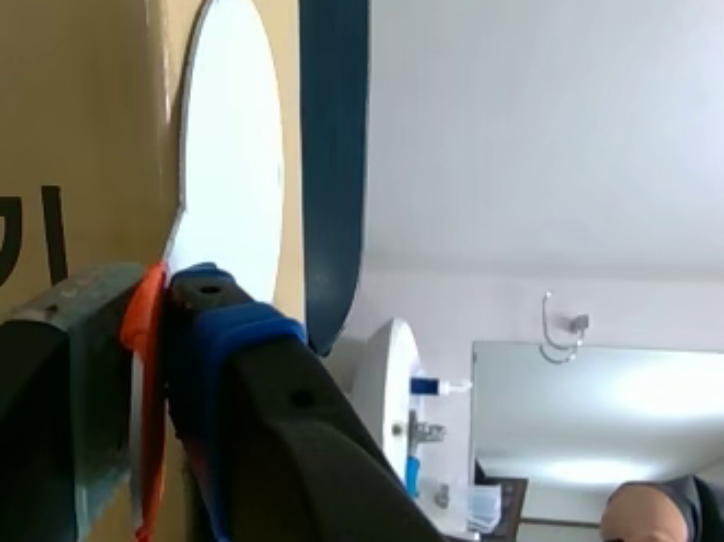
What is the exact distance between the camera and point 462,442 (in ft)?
8.497

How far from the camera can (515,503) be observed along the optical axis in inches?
112.00

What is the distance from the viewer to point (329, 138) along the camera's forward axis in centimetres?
60.7

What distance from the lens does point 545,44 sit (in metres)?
1.716

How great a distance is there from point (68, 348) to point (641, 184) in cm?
222.6

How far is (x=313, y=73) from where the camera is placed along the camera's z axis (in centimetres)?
59.0

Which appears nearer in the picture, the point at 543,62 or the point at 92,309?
the point at 92,309

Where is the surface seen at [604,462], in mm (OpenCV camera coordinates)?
(774, 621, 2897)

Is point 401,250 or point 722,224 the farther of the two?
point 401,250

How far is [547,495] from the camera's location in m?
2.987

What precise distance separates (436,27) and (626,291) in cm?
130.2

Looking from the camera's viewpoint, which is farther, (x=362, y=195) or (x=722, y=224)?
(x=722, y=224)

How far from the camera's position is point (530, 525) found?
292.8 centimetres

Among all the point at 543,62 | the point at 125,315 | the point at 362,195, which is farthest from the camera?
the point at 543,62

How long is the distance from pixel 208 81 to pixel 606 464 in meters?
2.958

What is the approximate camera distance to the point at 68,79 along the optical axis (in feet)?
0.388

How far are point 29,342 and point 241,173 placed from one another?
0.240ft

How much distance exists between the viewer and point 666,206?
2.287m

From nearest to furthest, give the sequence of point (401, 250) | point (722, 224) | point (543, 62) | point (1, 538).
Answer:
point (1, 538) → point (543, 62) → point (722, 224) → point (401, 250)

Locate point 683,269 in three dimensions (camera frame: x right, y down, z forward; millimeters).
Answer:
(918, -2, 2621)

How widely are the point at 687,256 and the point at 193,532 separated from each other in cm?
256.9

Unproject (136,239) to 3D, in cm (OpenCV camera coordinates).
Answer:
(-3.3, -0.5, 12.3)

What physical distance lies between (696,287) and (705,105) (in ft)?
3.006
